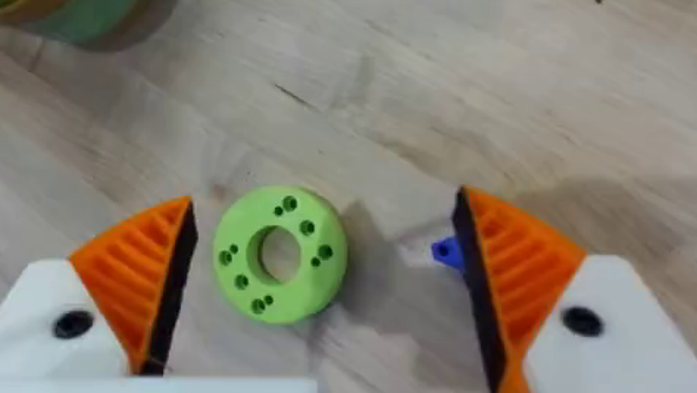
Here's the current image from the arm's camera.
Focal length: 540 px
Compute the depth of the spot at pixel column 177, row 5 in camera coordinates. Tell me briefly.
Roughly 0.389 m from the viewpoint.
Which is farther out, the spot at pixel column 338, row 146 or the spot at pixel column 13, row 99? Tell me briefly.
The spot at pixel column 13, row 99 lies farther out.
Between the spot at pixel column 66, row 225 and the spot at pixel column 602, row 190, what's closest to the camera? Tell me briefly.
The spot at pixel column 602, row 190 is nearer.
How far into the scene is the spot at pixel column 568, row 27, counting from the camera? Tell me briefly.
The camera is 0.323 m from the spot at pixel column 568, row 27.
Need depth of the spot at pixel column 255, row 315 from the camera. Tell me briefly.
The camera is 0.345 m from the spot at pixel column 255, row 315.
